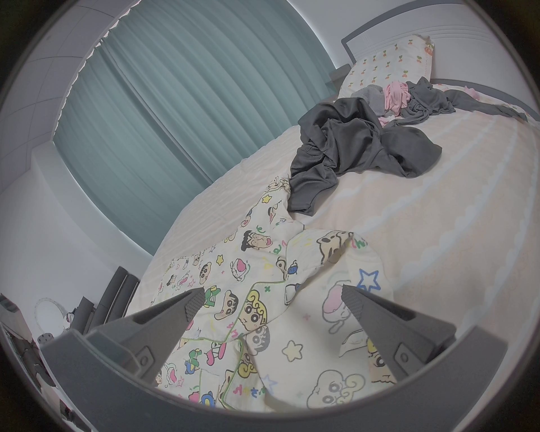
**Does the spot at x=301, y=106 fall at a range of less than 200 cm from the camera? Return JSON.**
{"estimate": true}

**Quick sanity check: the spot at x=159, y=179 more than 75 cm out from the camera? Return JSON.**
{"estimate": true}

**When you look at this photo, can you tell me which of the two, the spot at x=190, y=204 or the spot at x=312, y=318, is positioned farther away from the camera that took it? Return JSON.**
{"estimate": "spot at x=190, y=204"}

**Give the 3D distance separating the spot at x=159, y=179 and the spot at x=312, y=318. In cm, please. Return JSON.**
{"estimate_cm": 181.2}

**Given the spot at x=205, y=139 and the spot at x=296, y=195, return the one farther from the camera. Return JSON.**
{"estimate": "spot at x=205, y=139"}

**i need the depth for the spot at x=221, y=246
In cm, please. Return JSON.**
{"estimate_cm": 32.3}

